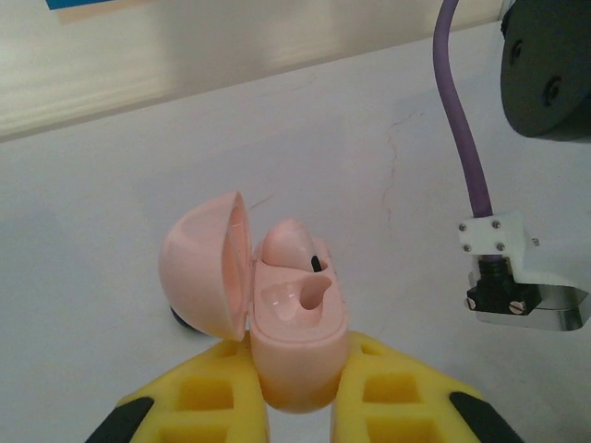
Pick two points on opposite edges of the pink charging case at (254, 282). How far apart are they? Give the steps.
Real size ≈ 4.6 cm
Edges: (186, 215), (342, 368)
Size in pixels = √((342 − 186)² + (368 − 215)²) = 219 px
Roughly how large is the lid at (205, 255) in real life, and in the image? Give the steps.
Real size ≈ 2.8 cm
Edges: (205, 203), (205, 332)
Size in pixels = 332 − 203 = 129 px
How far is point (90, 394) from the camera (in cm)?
21.4
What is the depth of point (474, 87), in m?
0.492
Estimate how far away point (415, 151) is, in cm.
38.4
